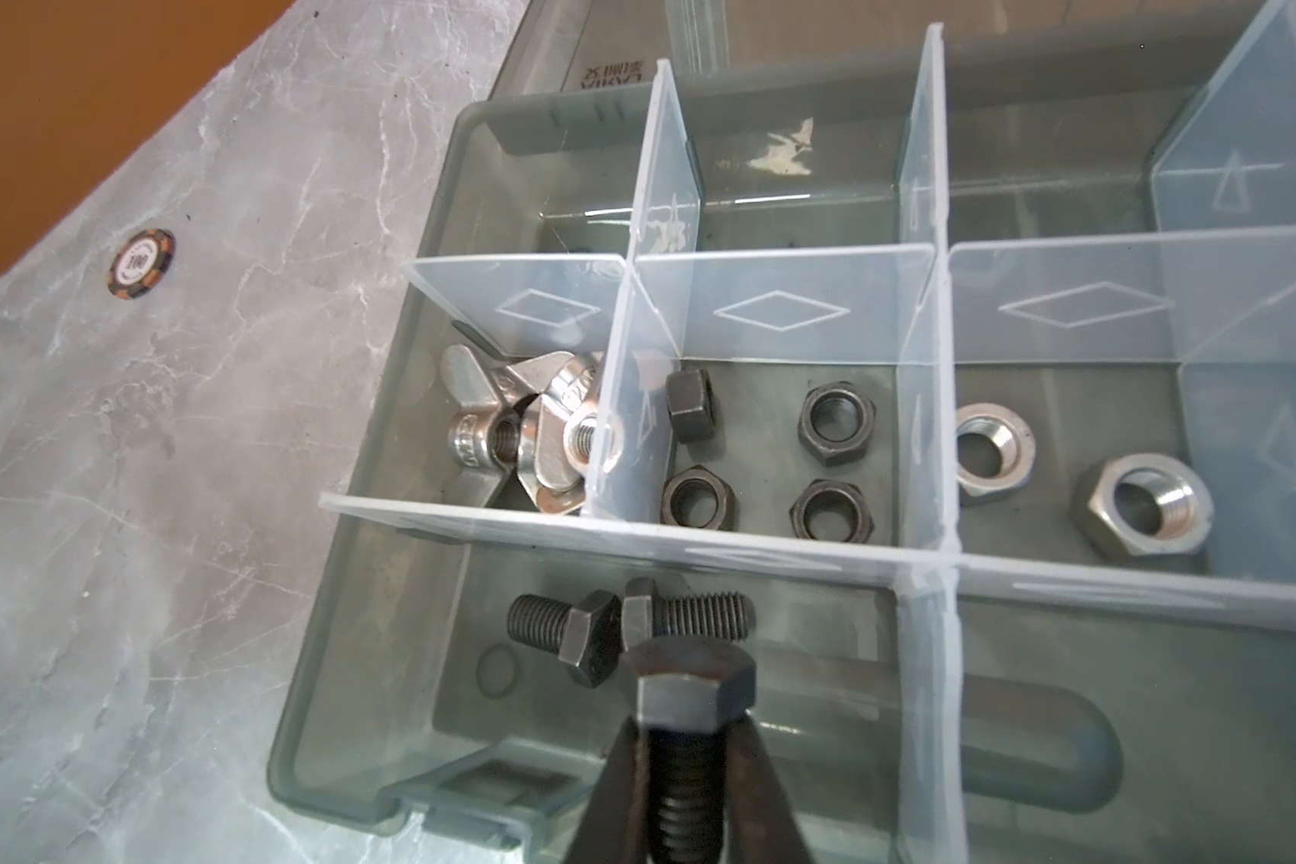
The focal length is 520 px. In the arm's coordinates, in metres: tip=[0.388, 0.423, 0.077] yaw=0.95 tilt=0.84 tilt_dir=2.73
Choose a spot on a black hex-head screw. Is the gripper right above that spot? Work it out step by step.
Black hex-head screw: at (693, 691)
Going straight down, the gripper lands at: (681, 739)
Gap right in the image ≈ 0.006 m
Gap up in the image ≈ 0.008 m
Image right, in the arm's axes = (cos(yaw), sin(yaw)) = (cos(0.95), sin(0.95)) = (0.582, 0.813)
Image up, in the arm's axes = (-sin(yaw), cos(yaw)) = (-0.813, 0.582)
Move = gap right · image right + gap up · image up = 0.006 · (0.582, 0.813) + 0.008 · (-0.813, 0.582) = (-0.003, 0.010) m
New position = tip + move = (0.388, 0.423) + (-0.003, 0.010) = (0.385, 0.433) m
Length of the move = √((-0.003)² + 0.010²) = 0.010 m
Lined up (within 0.02 m)? 0.010 < 0.02, so yes
